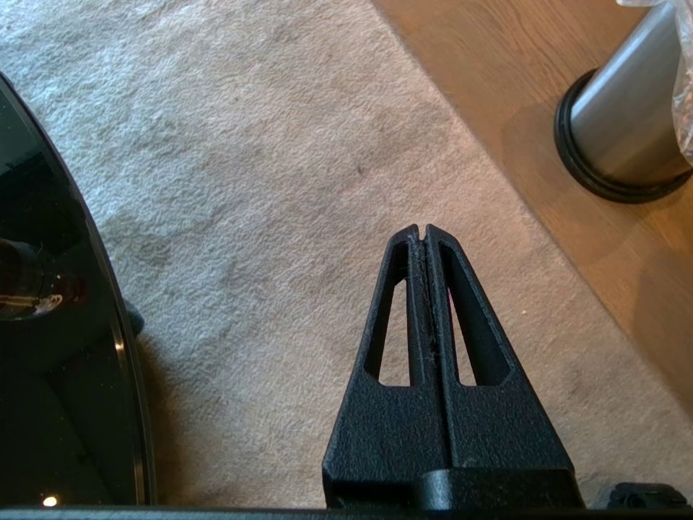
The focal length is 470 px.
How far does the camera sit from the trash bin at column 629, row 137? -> 607 mm
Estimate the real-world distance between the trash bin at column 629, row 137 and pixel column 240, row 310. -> 593 mm
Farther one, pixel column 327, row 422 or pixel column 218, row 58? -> pixel column 218, row 58
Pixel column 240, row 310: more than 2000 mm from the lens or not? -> no
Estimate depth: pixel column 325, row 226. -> 726 mm
